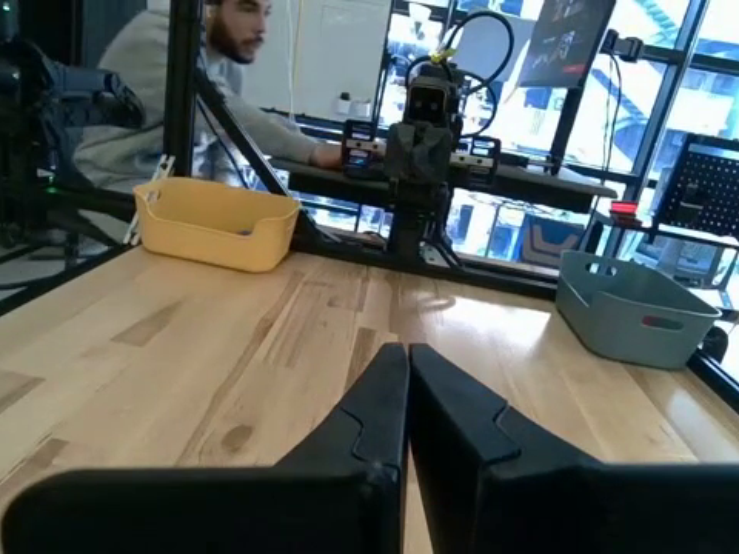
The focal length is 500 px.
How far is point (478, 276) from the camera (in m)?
0.763
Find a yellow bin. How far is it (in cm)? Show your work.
Pixel: (216, 233)
Opposite edges: (137, 207), (289, 239)
Size in pixels = √((289 - 137)² + (239 - 207)²) = 155 px
True size ≈ 19.3 cm
Distance from the camera = focal length · true size / size in pixels = 500 · 19.3 / 155 = 62.3 cm
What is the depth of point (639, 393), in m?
0.526
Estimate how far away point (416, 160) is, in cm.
55.7
